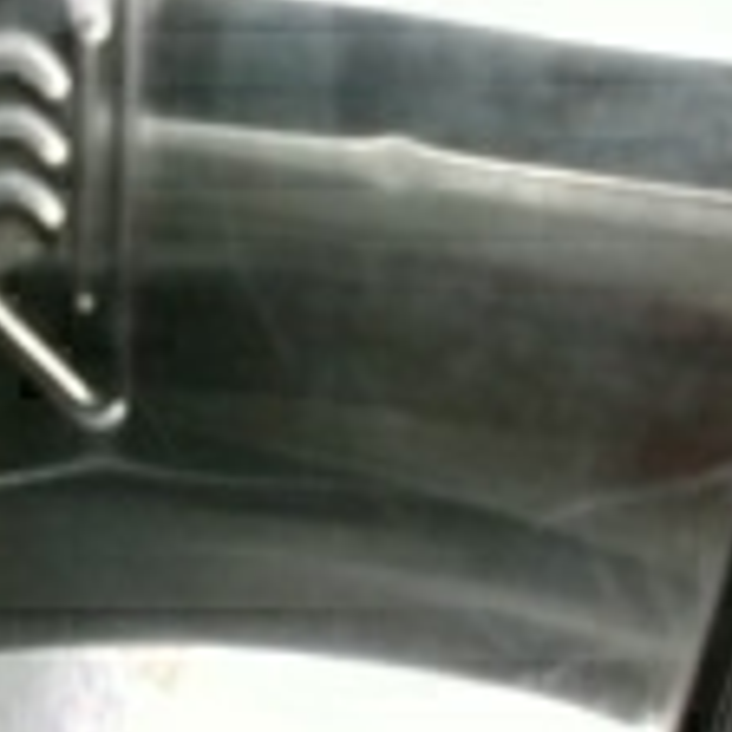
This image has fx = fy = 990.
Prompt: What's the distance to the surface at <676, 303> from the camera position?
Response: About 5.1 cm

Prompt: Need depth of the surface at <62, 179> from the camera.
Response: About 6.4 cm

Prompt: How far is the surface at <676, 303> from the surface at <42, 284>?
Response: About 4.1 cm

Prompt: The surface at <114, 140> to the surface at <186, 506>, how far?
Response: About 2.4 cm

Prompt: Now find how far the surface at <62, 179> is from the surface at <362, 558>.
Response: About 3.1 cm

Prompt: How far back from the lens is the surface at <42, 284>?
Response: About 6.7 cm

